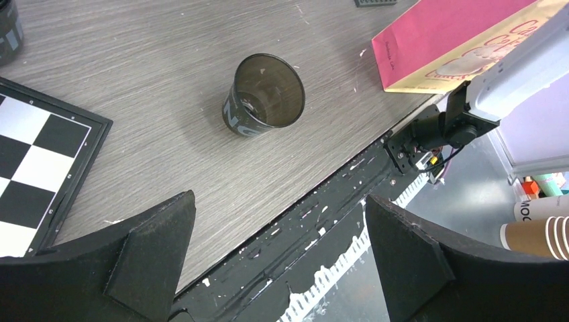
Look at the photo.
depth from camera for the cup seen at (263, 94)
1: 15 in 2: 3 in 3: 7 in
1

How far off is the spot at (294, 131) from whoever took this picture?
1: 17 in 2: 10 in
1

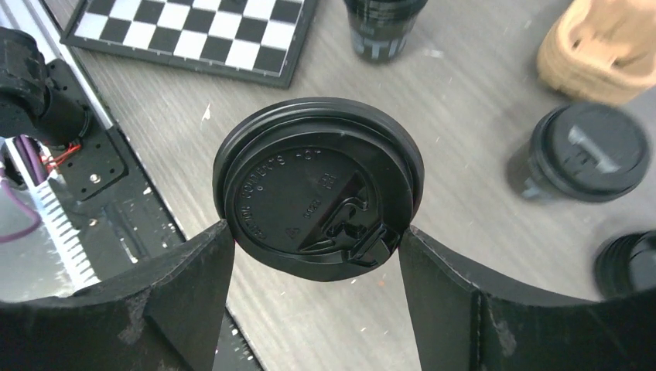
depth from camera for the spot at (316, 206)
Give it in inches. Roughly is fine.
5 in

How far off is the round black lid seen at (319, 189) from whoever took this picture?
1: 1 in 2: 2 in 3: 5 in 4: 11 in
3

